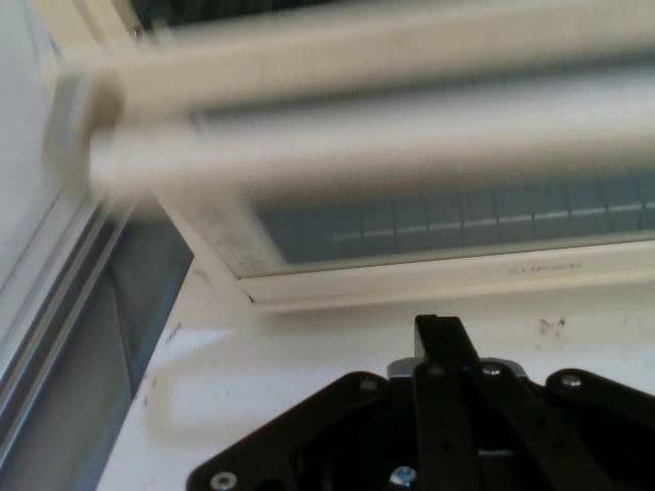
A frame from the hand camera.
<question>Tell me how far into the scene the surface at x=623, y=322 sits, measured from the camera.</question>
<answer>Maybe 42.2 cm.</answer>
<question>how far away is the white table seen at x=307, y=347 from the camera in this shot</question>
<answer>45.9 cm from the camera.</answer>
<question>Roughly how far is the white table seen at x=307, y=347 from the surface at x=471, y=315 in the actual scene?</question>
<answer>The distance is about 12.2 cm.</answer>
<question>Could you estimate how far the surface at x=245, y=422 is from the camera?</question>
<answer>That's 43.2 cm.</answer>
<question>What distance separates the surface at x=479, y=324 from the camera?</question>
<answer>The surface at x=479, y=324 sits about 44.2 cm away.</answer>
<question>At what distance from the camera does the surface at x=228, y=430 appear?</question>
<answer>The depth is 43.2 cm.</answer>
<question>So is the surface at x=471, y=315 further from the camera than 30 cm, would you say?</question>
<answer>yes</answer>
